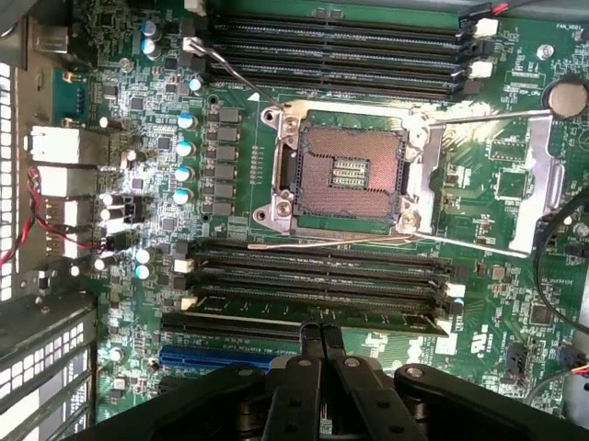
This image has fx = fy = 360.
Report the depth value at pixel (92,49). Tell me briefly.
0.198 metres from the camera.
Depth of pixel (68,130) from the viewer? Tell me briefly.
Roughly 0.177 metres from the viewpoint.
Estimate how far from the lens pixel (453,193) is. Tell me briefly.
It's about 0.205 metres away.
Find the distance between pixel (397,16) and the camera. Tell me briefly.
Roughly 0.193 metres.
